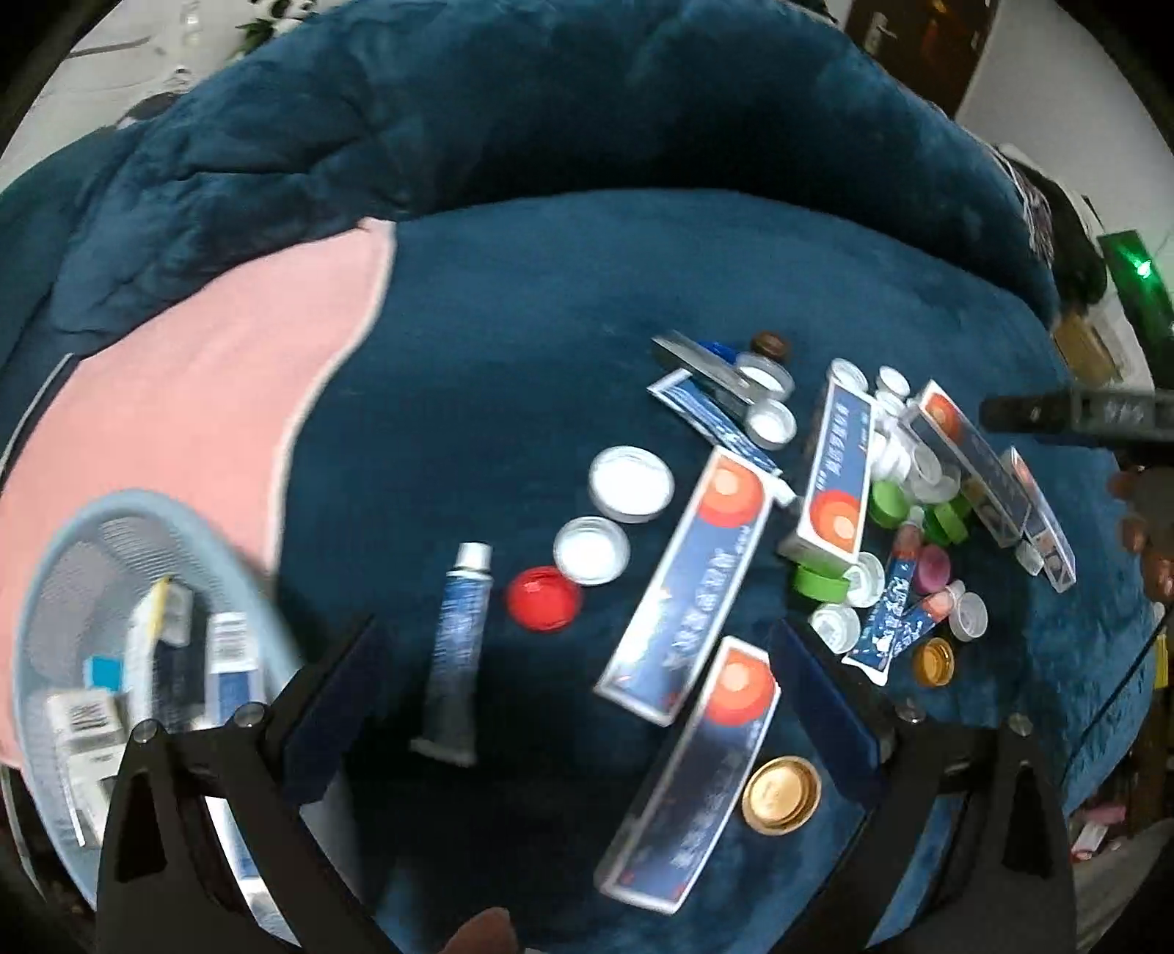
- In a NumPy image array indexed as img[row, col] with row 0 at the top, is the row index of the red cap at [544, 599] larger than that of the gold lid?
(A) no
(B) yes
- A
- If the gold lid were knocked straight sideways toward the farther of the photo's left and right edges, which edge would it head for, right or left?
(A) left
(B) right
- A
